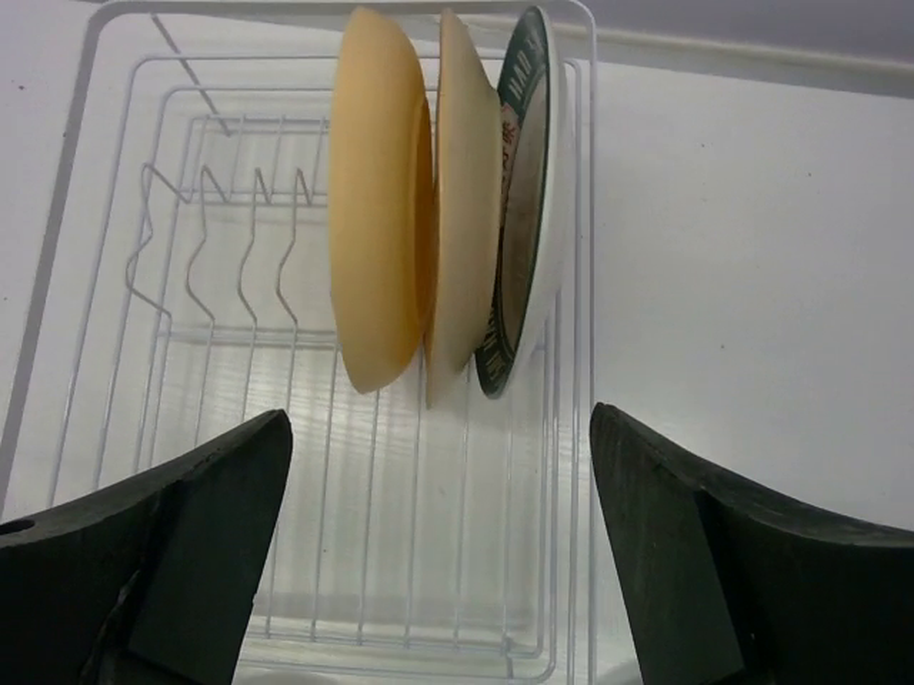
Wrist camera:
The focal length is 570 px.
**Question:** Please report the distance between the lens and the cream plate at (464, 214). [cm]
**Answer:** 21.1

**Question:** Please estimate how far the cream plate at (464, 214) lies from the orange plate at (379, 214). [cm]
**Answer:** 3.2

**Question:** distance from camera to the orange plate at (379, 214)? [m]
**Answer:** 0.214

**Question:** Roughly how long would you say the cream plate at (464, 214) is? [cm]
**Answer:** 14.4

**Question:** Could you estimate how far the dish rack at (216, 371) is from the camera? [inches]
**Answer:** 16.0

